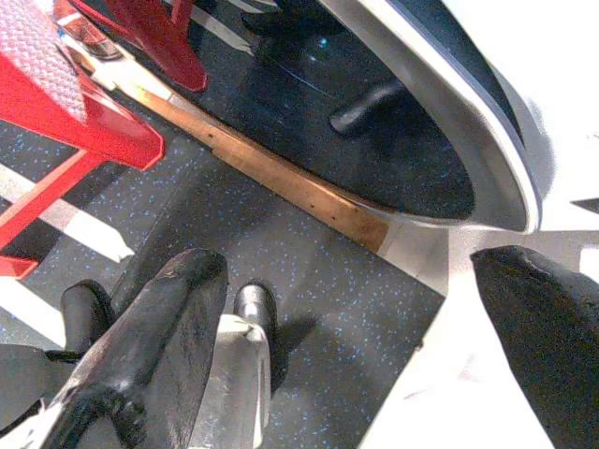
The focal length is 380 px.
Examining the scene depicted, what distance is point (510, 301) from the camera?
0.084 m

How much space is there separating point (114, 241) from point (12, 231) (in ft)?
0.477

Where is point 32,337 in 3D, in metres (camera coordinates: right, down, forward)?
(-0.438, 0.190, 0.617)

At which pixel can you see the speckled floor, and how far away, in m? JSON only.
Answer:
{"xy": [309, 243], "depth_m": 0.636}

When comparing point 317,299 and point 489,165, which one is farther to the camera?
point 317,299

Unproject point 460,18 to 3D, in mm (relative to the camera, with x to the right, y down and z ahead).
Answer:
(64, -81, 151)

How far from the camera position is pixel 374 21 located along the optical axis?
14.1 centimetres

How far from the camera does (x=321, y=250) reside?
2.088 feet

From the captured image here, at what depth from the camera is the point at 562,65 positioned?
14.7cm

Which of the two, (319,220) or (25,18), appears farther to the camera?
(319,220)

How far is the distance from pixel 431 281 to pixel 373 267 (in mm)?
151

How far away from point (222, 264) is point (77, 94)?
29.3cm

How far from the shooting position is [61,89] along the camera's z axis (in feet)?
0.965

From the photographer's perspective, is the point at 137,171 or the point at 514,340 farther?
the point at 137,171

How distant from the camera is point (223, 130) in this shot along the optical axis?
646mm

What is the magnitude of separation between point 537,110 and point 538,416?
0.482 ft

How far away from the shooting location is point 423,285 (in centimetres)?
64.3

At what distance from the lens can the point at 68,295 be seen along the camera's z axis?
59.8 cm
